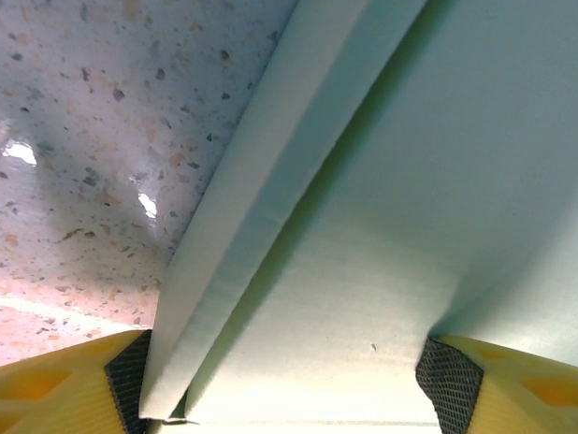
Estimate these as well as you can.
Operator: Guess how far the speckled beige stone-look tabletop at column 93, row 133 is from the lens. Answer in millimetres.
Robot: 78 mm or so.
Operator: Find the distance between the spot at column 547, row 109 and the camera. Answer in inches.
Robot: Estimated at 2.5 in.
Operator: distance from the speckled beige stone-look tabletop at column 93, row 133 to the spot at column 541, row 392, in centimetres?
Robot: Somewhere around 10.4 cm.
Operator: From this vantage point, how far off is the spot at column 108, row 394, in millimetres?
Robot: It's about 71 mm away.
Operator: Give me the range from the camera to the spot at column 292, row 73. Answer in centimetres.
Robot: Depth: 6.1 cm.
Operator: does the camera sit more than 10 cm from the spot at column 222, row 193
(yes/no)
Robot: no
